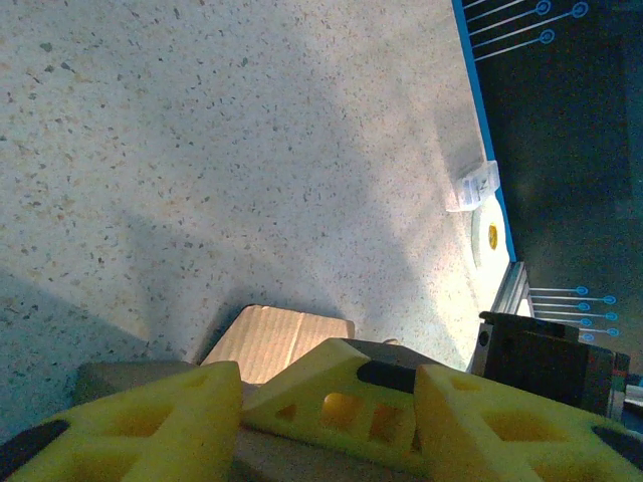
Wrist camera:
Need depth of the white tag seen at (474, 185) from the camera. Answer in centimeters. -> 50.0 cm
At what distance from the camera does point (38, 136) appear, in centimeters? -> 16.0 cm
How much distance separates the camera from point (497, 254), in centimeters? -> 59.1 cm
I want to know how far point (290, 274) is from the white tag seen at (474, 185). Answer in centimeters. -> 33.2 cm
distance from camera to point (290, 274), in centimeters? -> 26.7 cm
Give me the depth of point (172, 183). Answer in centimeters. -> 20.4 cm
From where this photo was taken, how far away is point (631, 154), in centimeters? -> 54.2 cm
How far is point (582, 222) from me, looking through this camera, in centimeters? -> 62.5 cm
